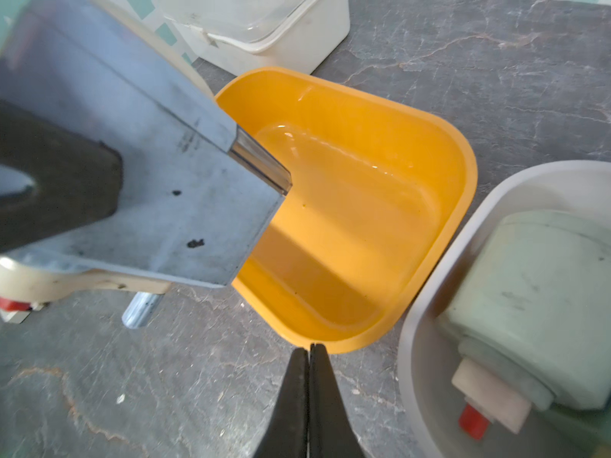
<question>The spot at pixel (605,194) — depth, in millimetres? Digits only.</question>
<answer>143</answer>
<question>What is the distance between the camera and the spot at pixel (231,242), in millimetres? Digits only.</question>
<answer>105</answer>
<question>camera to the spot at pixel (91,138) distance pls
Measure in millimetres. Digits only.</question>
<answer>63</answer>
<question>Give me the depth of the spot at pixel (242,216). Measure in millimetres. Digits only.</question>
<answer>103</answer>
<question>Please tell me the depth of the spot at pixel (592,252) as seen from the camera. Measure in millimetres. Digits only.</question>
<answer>98</answer>
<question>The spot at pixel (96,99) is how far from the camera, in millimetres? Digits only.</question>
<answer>62</answer>
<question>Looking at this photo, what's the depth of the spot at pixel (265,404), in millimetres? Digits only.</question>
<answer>196</answer>
